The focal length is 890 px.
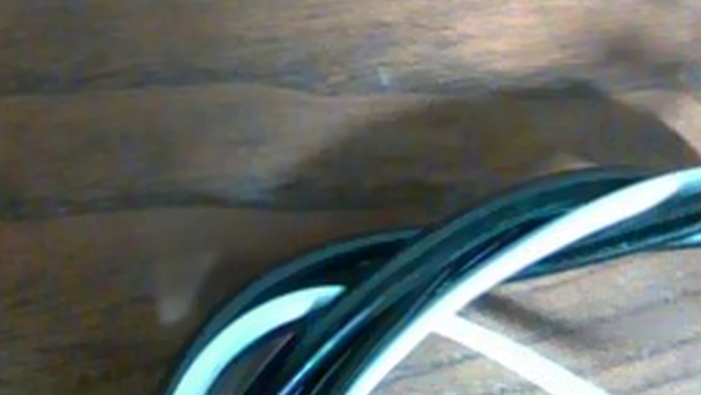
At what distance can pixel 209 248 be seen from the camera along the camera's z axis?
0.109m

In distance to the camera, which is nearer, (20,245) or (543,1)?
(20,245)

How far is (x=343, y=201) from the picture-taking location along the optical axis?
0.381ft

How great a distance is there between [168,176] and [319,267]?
0.022 metres

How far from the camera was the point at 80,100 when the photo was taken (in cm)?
10.0

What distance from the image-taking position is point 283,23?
110 mm

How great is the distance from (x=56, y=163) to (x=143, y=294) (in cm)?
1.9

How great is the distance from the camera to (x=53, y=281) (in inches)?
3.99

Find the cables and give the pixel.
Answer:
(480, 270)

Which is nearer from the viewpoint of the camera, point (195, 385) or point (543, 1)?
point (195, 385)

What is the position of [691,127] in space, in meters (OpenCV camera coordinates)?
(0.047, -0.010, 0.138)

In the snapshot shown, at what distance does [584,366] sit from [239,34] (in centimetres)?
6.8

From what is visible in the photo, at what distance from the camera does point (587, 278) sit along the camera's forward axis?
132 millimetres

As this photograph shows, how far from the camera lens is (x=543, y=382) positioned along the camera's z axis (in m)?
0.129

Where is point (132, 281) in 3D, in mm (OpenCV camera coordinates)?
(-26, 10, 106)

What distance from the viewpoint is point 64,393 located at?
0.103m

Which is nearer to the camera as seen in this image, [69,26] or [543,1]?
[69,26]
